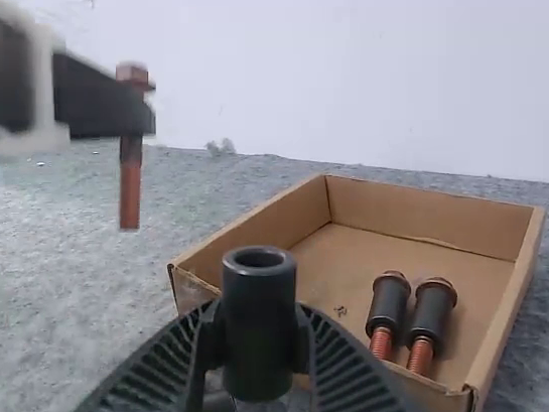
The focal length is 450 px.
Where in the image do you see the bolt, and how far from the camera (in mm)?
[131,146], 183 mm

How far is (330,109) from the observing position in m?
0.448

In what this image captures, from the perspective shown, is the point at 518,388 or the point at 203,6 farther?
the point at 203,6

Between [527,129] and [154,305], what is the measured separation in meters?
0.318

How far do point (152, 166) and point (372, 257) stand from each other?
31.0cm

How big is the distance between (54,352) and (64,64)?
15.7cm

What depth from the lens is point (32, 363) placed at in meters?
0.234

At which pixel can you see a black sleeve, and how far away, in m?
[258, 312], 0.104 m

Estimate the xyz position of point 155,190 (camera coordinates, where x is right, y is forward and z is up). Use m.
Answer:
(-0.116, 0.446, 0.015)

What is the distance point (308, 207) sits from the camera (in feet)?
1.034

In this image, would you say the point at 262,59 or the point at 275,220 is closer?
the point at 275,220

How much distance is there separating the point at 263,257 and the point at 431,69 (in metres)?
0.330

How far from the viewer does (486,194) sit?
1.197ft

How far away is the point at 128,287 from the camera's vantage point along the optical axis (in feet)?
0.949

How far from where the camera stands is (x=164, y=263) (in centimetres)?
31.4

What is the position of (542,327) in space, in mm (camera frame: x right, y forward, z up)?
(133, 221, -60)

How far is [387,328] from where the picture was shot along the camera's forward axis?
21.4cm

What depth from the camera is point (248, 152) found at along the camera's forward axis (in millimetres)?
520
